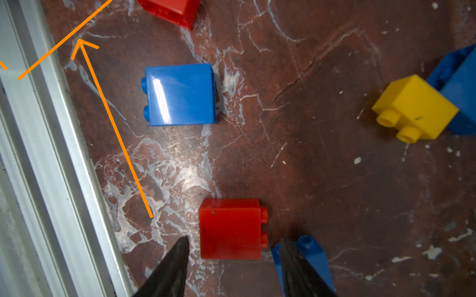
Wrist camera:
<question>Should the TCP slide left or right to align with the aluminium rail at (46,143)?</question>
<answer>Left.</answer>
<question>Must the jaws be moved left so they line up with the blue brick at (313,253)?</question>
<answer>No.</answer>
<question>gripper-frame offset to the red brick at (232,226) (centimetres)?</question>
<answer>0.2 cm to the right, 0.1 cm up, 1.1 cm forward.</answer>
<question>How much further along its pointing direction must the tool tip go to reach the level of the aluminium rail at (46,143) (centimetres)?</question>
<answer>4.7 cm.</answer>
